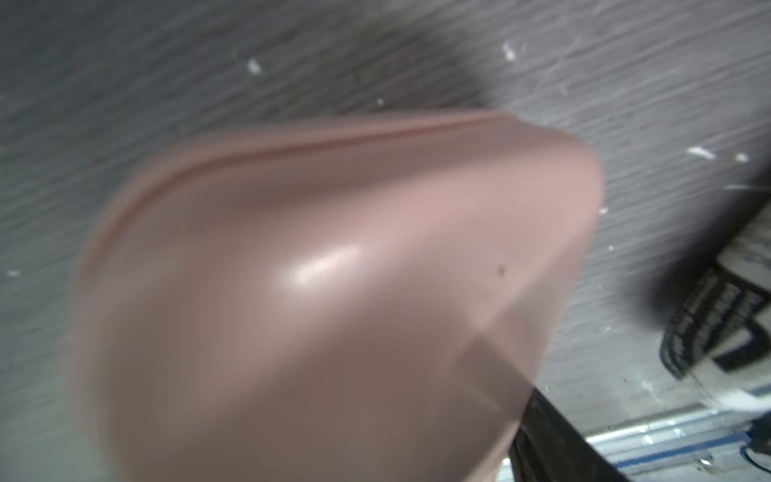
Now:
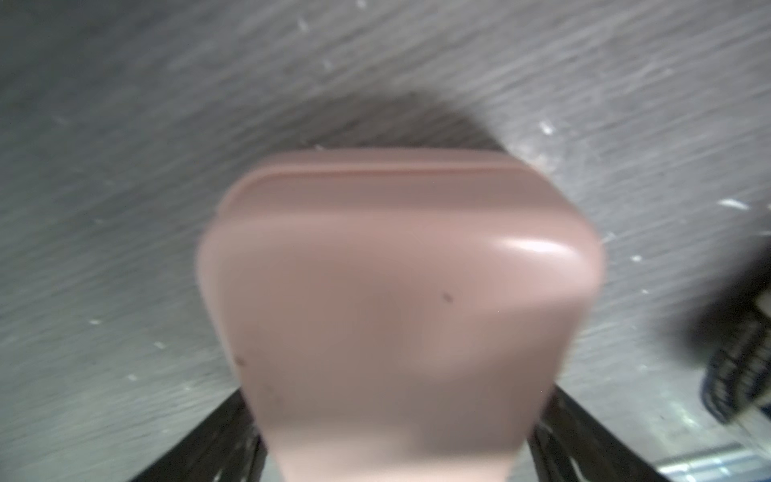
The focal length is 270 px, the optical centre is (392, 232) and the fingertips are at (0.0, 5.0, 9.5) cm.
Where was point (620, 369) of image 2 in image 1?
[586, 331]
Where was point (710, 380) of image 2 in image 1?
[668, 337]
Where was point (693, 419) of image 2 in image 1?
[653, 381]
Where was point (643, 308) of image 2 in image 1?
[608, 266]
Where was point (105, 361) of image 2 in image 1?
[32, 320]
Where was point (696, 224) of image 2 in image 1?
[663, 174]
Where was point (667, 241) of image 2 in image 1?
[634, 192]
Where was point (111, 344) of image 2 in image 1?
[37, 299]
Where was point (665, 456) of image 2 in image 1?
[626, 418]
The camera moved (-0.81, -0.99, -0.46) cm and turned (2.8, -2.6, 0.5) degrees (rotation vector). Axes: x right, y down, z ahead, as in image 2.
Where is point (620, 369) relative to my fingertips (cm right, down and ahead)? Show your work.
Match in image 1: (586, 331)
Lens distortion: small
With the camera's turn undone = (586, 331) rotated by (-2.8, 2.6, -0.5) degrees = (610, 348)
Parallax in y = 348 - 369 = -21 px
Pixels from centre = 348 - 232 = 116 px
Depth = (focal length * move down - pixels from centre * move ahead) / parallax = (270 * (-0.99) - 116 * (-0.46)) / (-21) = (-267.3 - (-53.36)) / (-21) = -213.94 / (-21) = 10.2 cm
Right of the camera: about 8.6 cm
Down from the camera: about 4.9 cm
From the fingertips = (right, down, depth) - fingertips = (8.6, 4.9, 10.2) - (0.0, 5.0, 9.5) = (8.6, -0.1, 0.7) cm
If I closed now, would that point be between the fingertips? no
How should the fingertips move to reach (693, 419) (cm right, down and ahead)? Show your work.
Match in image 1: (653, 381)
Lens distortion: small, but non-square pixels can throw off triangulation
Depth: about 13.8 cm
Right of the camera: about 15.4 cm
Down from the camera: about 9.0 cm
From the fingertips = (right, down, depth) - fingertips = (15.4, 9.0, 13.8) - (0.0, 5.0, 9.5) = (15.4, 4.0, 4.3) cm
If I closed now, would that point be between the fingertips? no
